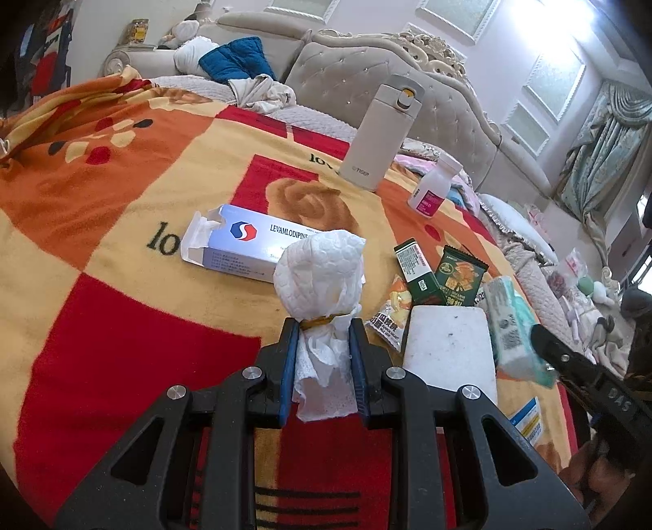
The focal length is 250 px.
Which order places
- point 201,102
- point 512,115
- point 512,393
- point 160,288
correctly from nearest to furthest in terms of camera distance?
point 160,288, point 512,393, point 201,102, point 512,115

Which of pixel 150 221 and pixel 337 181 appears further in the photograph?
pixel 337 181

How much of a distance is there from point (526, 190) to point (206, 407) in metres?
2.27

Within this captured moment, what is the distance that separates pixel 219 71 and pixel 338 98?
2.448 ft

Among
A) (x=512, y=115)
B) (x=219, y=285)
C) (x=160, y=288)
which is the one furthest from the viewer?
(x=512, y=115)

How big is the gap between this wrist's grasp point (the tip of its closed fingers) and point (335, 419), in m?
0.05

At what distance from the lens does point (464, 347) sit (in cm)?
12.5

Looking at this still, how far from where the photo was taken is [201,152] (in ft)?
0.80

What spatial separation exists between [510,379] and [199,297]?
0.29 metres

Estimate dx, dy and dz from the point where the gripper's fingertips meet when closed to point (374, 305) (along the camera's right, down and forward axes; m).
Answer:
(0.040, -0.005, 0.057)

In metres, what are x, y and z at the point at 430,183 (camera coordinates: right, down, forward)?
(0.167, -0.128, 0.347)

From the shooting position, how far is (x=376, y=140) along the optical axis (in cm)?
29.6

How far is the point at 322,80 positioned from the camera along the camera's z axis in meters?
1.21

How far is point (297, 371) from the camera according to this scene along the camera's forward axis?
0.10 meters

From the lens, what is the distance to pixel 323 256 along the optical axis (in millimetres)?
107

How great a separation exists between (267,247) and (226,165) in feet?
0.47

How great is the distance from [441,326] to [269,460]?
0.416 ft

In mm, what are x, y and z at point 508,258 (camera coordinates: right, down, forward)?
(972, -44, 1049)

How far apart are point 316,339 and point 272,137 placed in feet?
1.11

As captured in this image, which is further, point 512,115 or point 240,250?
point 512,115

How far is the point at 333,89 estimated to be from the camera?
122.9cm

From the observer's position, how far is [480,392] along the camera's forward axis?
0.07 m

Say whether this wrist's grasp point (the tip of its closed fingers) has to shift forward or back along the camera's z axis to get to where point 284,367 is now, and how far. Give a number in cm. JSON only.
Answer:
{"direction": "back", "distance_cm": 4.8}

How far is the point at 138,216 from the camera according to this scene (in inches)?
5.94

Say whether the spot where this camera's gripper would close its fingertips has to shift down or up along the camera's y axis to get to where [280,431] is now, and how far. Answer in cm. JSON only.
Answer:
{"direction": "down", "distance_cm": 4.3}

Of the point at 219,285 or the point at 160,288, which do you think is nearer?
the point at 160,288

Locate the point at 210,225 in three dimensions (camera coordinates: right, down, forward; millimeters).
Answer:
(-75, -28, 155)
